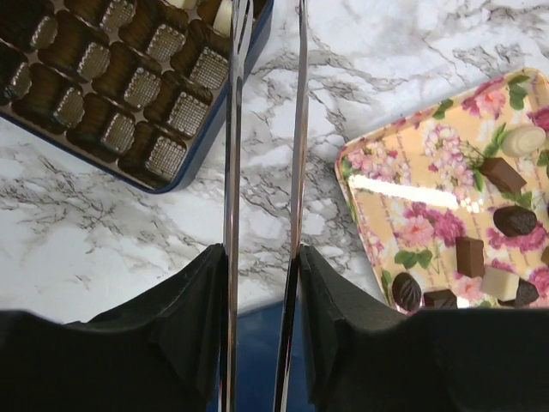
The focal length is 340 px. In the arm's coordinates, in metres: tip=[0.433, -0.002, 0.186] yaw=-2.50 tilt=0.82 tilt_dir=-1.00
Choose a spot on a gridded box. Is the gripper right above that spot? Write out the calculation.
Gridded box: pixel (129, 94)
Going straight down, the gripper lands at: (255, 220)
Gap right in the image: about -0.111 m
Gap up in the image: about 0.113 m
Image right, in the arm's axes = (cos(yaw), sin(yaw)) = (cos(-2.50), sin(-2.50)) = (-0.801, -0.598)
Image up, in the arm's axes = (-sin(yaw), cos(yaw)) = (0.598, -0.801)
Move = gap right * image right + gap up * image up = -0.111 * (-0.801, -0.598) + 0.113 * (0.598, -0.801) = (0.156, -0.024) m
Goal = tip + move = (0.433, -0.002) + (0.156, -0.024) = (0.589, -0.026) m
Length of the move = sqrt(0.156^2 + (-0.024)^2) = 0.158 m
Lined up (within 0.02 m)? 0.158 >= 0.02, so no
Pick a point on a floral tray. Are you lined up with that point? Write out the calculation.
Floral tray: pixel (412, 197)
Going straight down, the gripper lands at: (255, 220)
Gap right in the image: about 0.148 m
Gap up in the image: about 0.021 m
Image right, in the arm's axes = (cos(yaw), sin(yaw)) = (cos(-2.50), sin(-2.50)) = (-0.801, -0.598)
Image up, in the arm's axes = (-sin(yaw), cos(yaw)) = (0.598, -0.801)
Move = gap right * image right + gap up * image up = 0.148 * (-0.801, -0.598) + 0.021 * (0.598, -0.801) = (-0.106, -0.105) m
Goal = tip + move = (0.433, -0.002) + (-0.106, -0.105) = (0.327, -0.107) m
Length of the move = sqrt((-0.106)^2 + (-0.105)^2) = 0.149 m
Lined up (within 0.02 m)? 0.149 >= 0.02, so no
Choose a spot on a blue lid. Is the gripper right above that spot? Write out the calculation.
Blue lid: pixel (255, 360)
Going straight down, the gripper lands at: (255, 220)
Gap right in the image: about -0.002 m
Gap up in the image: about -0.138 m
Image right, in the arm's axes = (cos(yaw), sin(yaw)) = (cos(-2.50), sin(-2.50)) = (-0.801, -0.598)
Image up, in the arm's axes = (-sin(yaw), cos(yaw)) = (0.598, -0.801)
Move = gap right * image right + gap up * image up = -0.002 * (-0.801, -0.598) + (-0.138) * (0.598, -0.801) = (-0.081, 0.112) m
Goal = tip + move = (0.433, -0.002) + (-0.081, 0.112) = (0.352, 0.110) m
Length of the move = sqrt((-0.081)^2 + 0.112^2) = 0.138 m
Lined up (within 0.02 m)? 0.138 >= 0.02, so no
